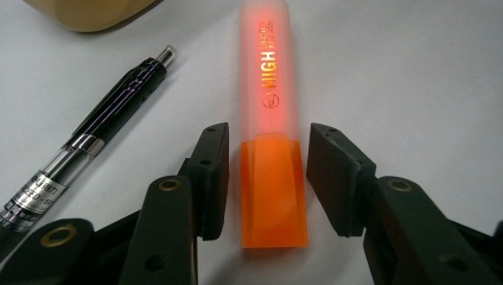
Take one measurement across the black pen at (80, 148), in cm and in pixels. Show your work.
Actual size ≈ 1.1 cm
Edges: (70, 139), (92, 159)
Apparent size = sqrt((92 - 70)^2 + (159 - 139)^2) = 30 px
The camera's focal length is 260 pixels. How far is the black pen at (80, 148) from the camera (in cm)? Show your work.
Depth = focal length * actual size / apparent size = 260 * 1.1 / 30 = 9.5 cm
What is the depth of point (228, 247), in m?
0.10
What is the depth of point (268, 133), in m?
0.10
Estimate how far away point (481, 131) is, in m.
0.12
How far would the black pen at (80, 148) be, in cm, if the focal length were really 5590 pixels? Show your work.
Depth = focal length * actual size / apparent size = 5590 * 1.1 / 30 = 205.0 cm
